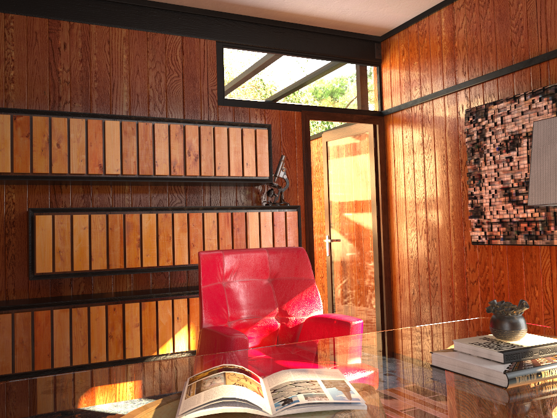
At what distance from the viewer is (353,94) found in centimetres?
429

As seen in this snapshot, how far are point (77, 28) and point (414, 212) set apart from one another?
8.57ft

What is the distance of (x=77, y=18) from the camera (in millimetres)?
3423

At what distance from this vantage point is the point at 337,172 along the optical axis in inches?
188

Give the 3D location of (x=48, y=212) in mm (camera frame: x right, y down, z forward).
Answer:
(-1263, 17, 3039)

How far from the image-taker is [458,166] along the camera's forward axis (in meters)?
3.62

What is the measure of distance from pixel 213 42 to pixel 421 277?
225 cm

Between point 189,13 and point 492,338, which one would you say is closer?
point 492,338

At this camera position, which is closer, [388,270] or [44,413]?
[44,413]

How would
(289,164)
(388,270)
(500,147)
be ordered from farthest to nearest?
(388,270) > (289,164) > (500,147)

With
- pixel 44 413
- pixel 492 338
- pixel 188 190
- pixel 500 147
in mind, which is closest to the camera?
pixel 44 413

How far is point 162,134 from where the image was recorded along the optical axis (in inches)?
130

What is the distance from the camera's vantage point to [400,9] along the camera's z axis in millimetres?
3836

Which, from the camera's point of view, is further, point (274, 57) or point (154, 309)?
point (274, 57)

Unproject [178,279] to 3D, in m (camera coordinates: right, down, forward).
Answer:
(-0.65, 0.47, 3.61)

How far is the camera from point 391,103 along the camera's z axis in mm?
4277

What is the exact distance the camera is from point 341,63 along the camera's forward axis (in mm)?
4257

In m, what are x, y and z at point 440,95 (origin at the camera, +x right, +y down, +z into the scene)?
(1.12, -0.78, 3.74)

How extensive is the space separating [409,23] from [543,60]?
1.28 metres

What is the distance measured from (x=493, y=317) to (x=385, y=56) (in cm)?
318

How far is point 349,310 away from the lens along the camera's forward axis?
466 cm

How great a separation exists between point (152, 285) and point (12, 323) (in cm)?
86

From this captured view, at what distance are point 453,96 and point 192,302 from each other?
7.16ft
